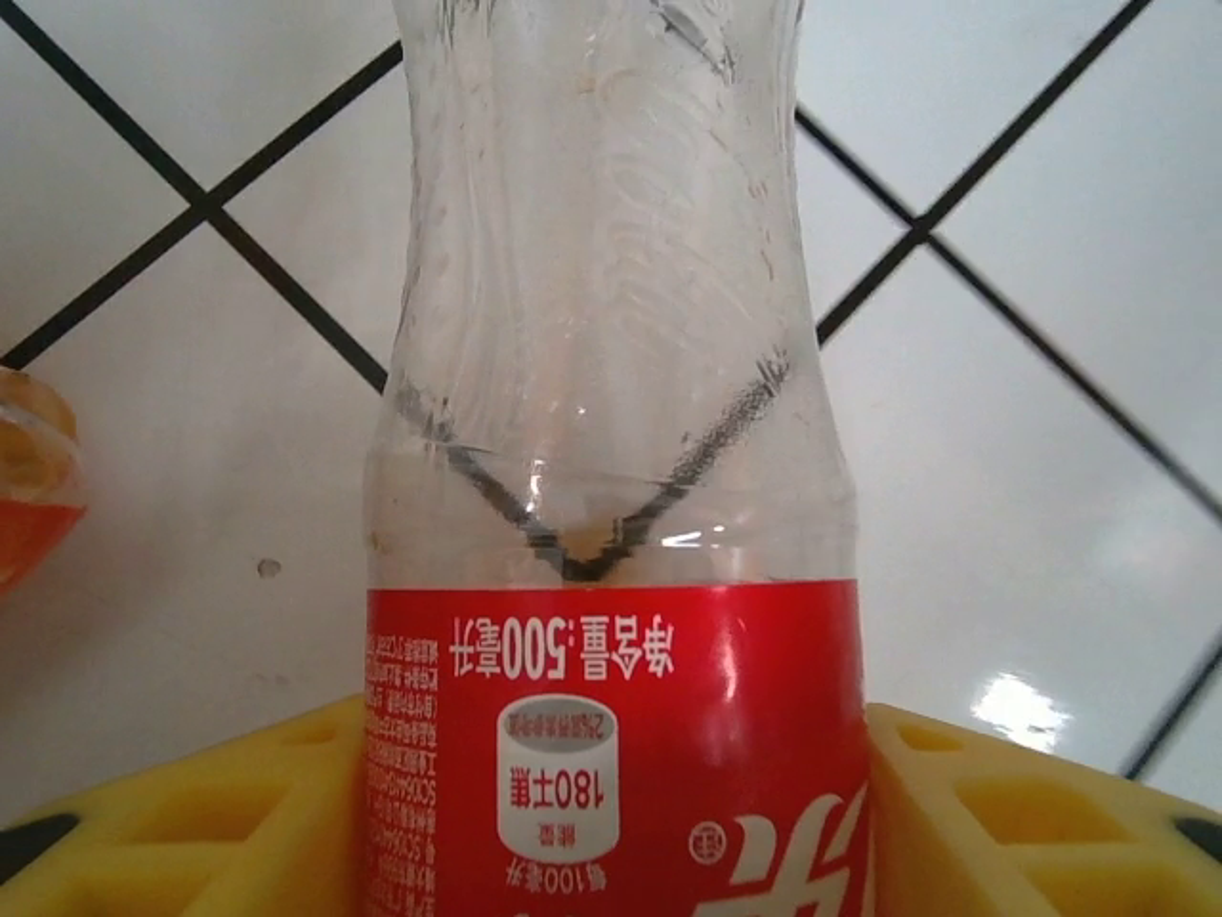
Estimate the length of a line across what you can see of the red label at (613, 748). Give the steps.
Real span: about 5.0 cm
Endpoints: (367, 748), (867, 748)
Span in the image = 867 - 367 = 500 px
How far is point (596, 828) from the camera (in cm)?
6.2
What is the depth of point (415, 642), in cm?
6.9
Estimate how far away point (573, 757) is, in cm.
6.3
